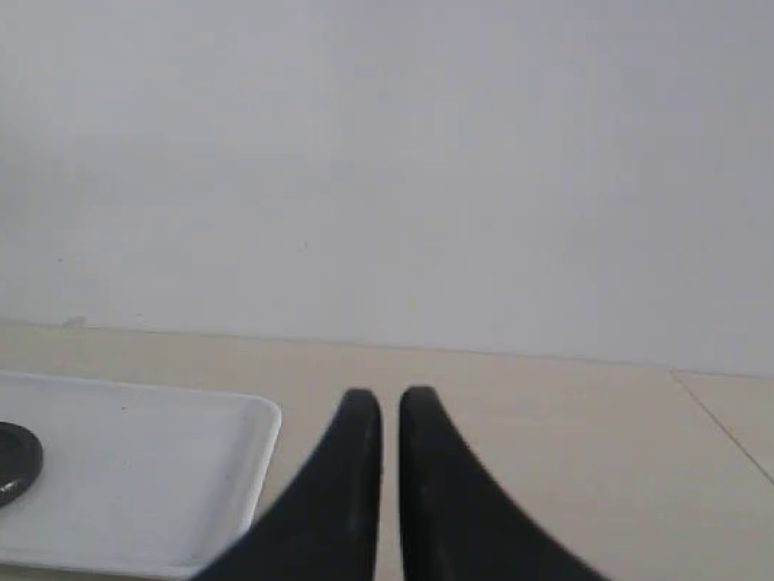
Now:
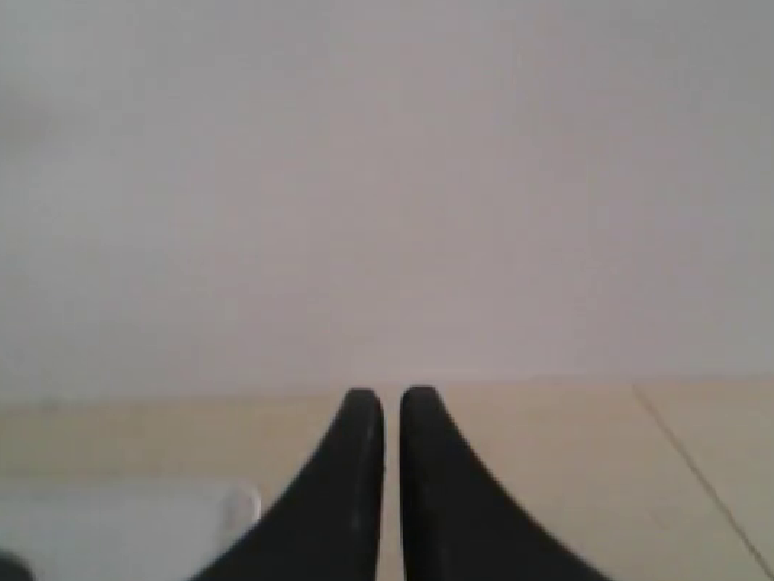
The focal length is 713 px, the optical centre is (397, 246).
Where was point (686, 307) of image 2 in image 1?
[725, 278]
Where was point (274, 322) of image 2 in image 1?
[307, 251]
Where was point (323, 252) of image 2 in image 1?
[364, 178]
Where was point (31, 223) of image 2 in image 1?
[85, 117]
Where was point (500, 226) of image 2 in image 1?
[542, 167]
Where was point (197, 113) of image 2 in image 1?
[260, 17]
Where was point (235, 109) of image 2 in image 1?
[296, 16]
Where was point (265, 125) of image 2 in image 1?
[323, 35]
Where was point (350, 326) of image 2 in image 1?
[381, 264]
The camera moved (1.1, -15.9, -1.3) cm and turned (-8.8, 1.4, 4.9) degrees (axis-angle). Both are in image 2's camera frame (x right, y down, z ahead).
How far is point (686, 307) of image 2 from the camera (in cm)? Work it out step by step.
In image 1: (725, 278)
Lens distortion: small
With the camera's turn undone = (725, 278) rotated by (8.8, -1.4, -4.9) degrees = (703, 141)
Shift in y = 141 - 307 = -166 px
Pixels from centre = 141 - 246 = -105 px
Depth = (focal length * move down - pixels from centre * move ahead) / shift = (713 * (-15.9) - (-105) * (-1.3)) / (-166) = (-11336.7 - 136.5) / (-166) = -11473.2 / (-166) = 69.1 cm
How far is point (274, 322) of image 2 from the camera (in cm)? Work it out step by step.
In image 1: (307, 251)
Lens distortion: small
With the camera's turn undone = (307, 251) rotated by (8.8, -1.4, -4.9) degrees = (284, 149)
Shift in y = 149 - 322 = -173 px
Pixels from centre = 149 - 246 = -97 px
Depth = (focal length * move down - pixels from centre * move ahead) / shift = (713 * (-15.9) - (-97) * (-1.3)) / (-173) = (-11336.7 - 126.1) / (-173) = -11462.8 / (-173) = 66.3 cm
